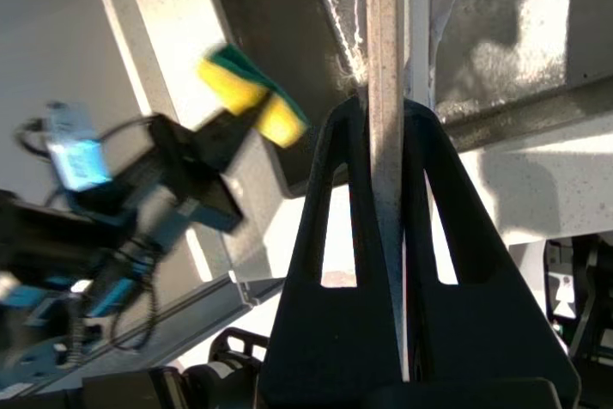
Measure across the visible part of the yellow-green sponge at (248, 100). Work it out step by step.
True size ≈ 3.9 cm
Edges: (236, 114), (269, 79)
Size in the image = √((269 - 236)² + (114 - 79)²) = 48 px
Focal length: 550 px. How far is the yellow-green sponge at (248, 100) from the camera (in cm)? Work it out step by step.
Distance = focal length × true size / size in the image = 550 × 3.9 / 48 = 44.7 cm
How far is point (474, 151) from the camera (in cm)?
59.6
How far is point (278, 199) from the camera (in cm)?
77.0
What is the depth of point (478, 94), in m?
0.72
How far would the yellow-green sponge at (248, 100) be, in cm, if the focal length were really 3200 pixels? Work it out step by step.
Distance = focal length × true size / size in the image = 3200 × 3.9 / 48 = 260.0 cm
